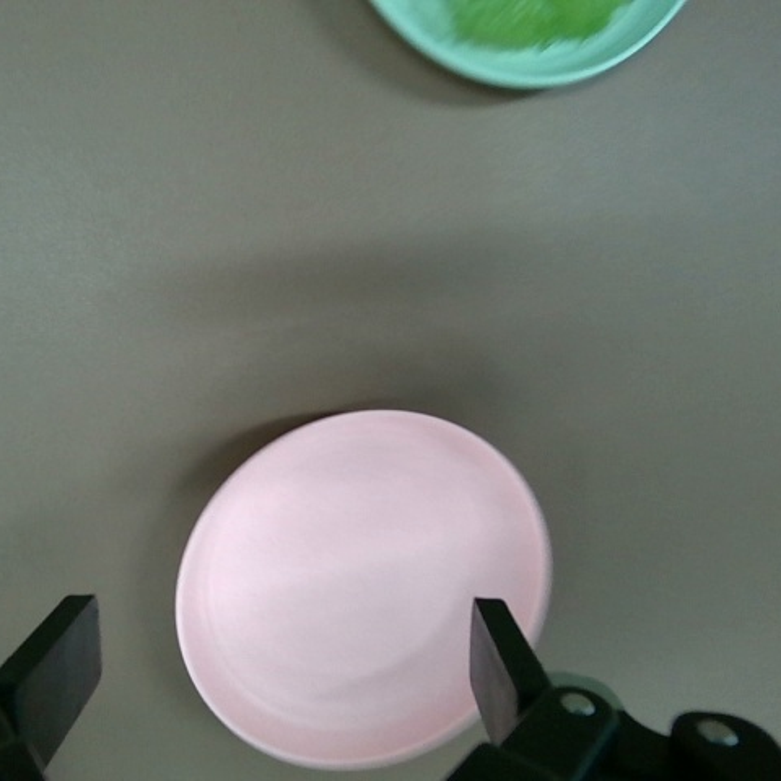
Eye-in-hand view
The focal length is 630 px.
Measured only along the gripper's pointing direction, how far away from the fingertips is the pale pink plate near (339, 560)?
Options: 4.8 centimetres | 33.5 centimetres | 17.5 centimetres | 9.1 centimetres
17.5 centimetres
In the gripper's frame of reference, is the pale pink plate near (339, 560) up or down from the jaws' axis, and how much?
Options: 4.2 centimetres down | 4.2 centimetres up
4.2 centimetres down
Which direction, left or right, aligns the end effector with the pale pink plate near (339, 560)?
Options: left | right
right
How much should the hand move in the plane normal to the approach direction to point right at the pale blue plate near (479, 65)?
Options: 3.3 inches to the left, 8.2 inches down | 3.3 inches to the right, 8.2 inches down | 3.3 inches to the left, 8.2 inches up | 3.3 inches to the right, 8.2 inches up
3.3 inches to the right, 8.2 inches up
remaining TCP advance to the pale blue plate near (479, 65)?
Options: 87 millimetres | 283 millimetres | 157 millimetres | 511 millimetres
157 millimetres
